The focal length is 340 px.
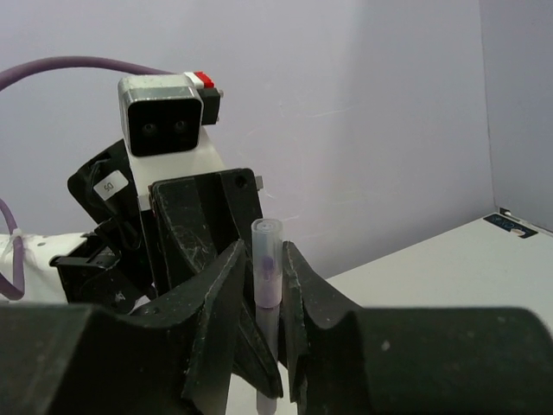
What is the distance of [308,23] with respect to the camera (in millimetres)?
595

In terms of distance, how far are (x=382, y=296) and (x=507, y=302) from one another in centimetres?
19.6

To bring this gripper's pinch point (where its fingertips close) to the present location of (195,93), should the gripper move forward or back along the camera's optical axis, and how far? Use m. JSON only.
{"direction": "forward", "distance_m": 0.040}

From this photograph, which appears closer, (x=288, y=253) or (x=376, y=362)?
(x=376, y=362)

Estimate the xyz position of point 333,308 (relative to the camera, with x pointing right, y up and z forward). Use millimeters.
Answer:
(13, -22, 79)

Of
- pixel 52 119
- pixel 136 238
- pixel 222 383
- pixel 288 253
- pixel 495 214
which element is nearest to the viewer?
pixel 222 383

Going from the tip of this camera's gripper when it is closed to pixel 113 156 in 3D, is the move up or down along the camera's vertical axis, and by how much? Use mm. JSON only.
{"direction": "up", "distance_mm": 58}

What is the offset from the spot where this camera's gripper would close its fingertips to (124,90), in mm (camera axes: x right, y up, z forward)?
(-74, 81, 28)

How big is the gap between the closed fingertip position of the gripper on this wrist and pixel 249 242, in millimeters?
44

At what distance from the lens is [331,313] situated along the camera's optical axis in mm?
74

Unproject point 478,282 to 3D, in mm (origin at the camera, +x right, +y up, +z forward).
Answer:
(350, -121, 583)

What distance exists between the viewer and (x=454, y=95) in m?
0.69

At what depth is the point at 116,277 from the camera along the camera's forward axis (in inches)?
10.94

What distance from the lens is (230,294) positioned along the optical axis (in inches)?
4.59

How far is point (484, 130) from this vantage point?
723 mm

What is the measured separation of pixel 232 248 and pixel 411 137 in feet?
2.17

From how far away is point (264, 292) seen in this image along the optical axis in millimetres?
148

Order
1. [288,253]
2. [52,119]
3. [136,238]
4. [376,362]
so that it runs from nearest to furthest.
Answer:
[376,362] < [288,253] < [136,238] < [52,119]

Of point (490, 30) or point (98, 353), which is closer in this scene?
point (98, 353)

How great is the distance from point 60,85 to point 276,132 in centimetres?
37.4

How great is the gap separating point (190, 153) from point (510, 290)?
1.873 feet

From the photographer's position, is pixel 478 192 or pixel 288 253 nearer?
pixel 288 253

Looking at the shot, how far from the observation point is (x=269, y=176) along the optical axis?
0.68 metres

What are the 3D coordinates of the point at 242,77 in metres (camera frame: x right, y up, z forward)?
(-0.062, 0.242, 0.606)

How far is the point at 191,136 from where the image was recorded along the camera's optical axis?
0.21 metres

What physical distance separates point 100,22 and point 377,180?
0.58 meters

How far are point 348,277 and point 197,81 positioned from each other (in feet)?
1.90
